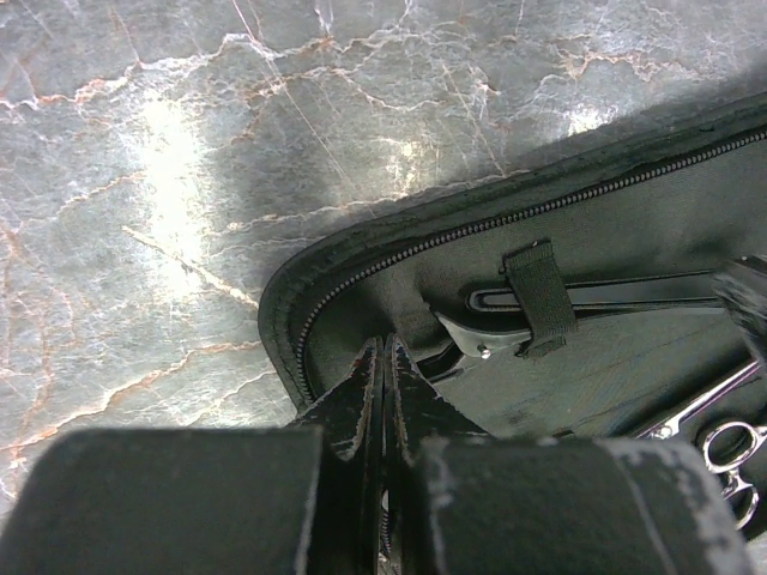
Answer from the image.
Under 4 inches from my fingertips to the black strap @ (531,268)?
yes

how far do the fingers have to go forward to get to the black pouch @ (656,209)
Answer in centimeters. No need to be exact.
4

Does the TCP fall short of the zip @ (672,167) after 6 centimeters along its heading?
no

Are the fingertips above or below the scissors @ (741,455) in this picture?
above

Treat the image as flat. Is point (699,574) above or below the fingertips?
below

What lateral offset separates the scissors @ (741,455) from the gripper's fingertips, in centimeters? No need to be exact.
15 right

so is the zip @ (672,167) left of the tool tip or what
no

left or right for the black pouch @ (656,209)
right

